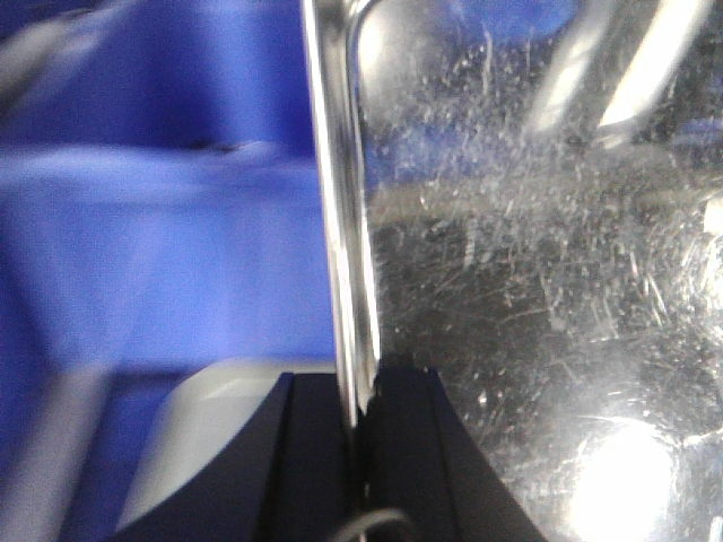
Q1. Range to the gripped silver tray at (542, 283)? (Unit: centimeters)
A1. about 14.2 centimeters

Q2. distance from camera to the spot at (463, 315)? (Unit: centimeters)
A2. about 14.1 centimeters

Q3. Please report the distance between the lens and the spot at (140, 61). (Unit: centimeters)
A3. about 61.0 centimeters

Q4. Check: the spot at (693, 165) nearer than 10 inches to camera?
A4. yes

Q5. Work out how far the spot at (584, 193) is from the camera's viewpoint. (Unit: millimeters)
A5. about 138 millimeters

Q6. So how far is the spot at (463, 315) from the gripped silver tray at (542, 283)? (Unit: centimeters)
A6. about 2.1 centimeters

